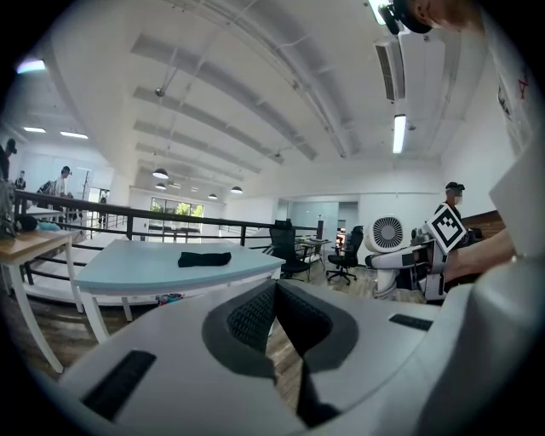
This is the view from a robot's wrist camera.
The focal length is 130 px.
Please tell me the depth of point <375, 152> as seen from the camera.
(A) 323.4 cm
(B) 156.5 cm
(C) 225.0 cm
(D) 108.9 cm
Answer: (A)
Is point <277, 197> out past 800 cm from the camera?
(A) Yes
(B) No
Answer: (B)
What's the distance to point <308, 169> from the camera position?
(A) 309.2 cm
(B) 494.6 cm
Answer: (B)
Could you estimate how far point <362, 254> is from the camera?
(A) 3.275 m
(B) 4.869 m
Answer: (A)
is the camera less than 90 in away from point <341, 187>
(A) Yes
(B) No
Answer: (B)
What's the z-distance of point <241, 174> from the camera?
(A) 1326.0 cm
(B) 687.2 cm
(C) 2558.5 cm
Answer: (B)
